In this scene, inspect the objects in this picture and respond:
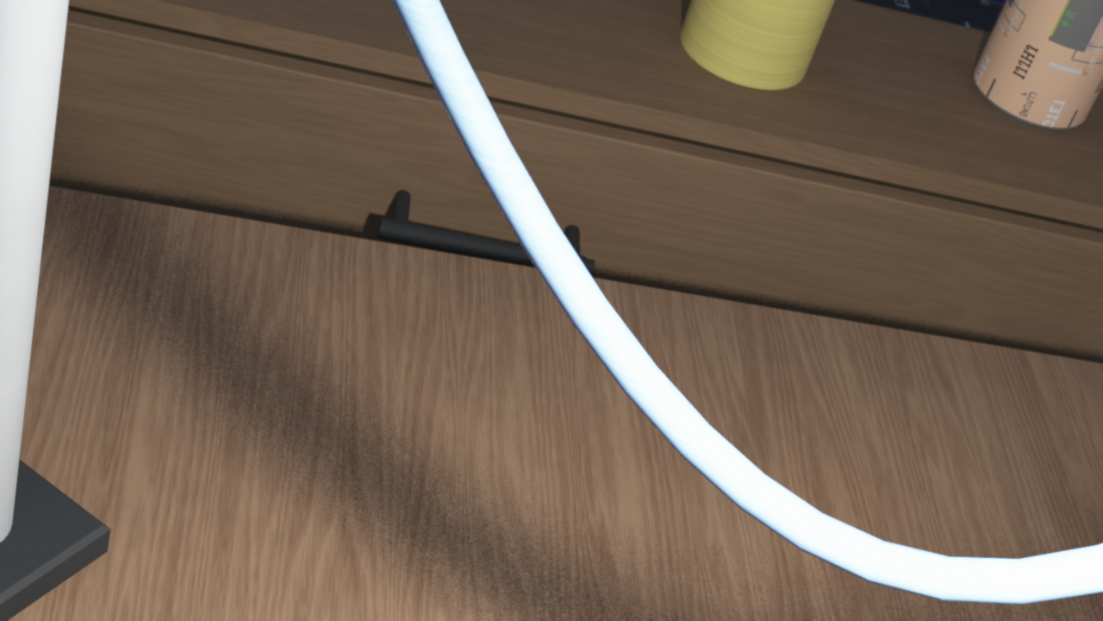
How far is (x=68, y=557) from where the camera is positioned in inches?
23.42

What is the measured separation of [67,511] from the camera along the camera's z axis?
607 mm

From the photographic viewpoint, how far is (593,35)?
953 millimetres

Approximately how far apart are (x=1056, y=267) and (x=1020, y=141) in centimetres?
7.3

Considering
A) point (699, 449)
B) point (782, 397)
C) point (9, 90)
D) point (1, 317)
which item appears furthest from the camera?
point (782, 397)

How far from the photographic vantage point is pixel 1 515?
0.581 m

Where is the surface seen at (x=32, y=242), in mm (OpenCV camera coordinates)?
(-145, -19, 516)

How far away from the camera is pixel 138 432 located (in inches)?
26.14

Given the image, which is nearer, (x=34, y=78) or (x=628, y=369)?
(x=628, y=369)

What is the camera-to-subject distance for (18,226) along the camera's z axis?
0.507 metres

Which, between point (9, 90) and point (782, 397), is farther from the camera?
point (782, 397)

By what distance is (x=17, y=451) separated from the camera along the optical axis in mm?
572

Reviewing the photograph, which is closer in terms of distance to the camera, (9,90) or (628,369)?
(628,369)

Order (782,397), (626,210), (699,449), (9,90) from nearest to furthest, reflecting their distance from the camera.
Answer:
(699,449) < (9,90) < (782,397) < (626,210)

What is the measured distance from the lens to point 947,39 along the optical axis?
1.055 m

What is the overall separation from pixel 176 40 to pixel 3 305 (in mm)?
378

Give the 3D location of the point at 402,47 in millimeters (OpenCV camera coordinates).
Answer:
(-72, -128, 897)

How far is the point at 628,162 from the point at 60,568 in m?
0.410

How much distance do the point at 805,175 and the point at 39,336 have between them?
0.408 metres

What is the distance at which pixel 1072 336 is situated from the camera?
39.04 inches

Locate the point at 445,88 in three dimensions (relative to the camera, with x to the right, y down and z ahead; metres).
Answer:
(-0.023, -0.048, 0.399)

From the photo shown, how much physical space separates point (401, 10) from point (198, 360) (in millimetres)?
331
